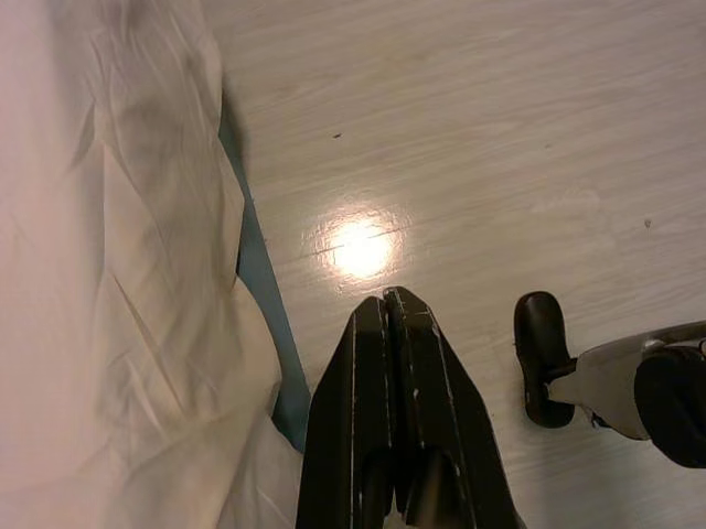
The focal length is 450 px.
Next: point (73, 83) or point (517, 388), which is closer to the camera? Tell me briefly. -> I'd say point (73, 83).
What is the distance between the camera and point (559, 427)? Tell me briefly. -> Roughly 0.613 m from the viewpoint.
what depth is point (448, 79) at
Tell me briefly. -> It's roughly 0.708 m from the lens.
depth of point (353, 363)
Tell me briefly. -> I'd estimate 0.079 m.
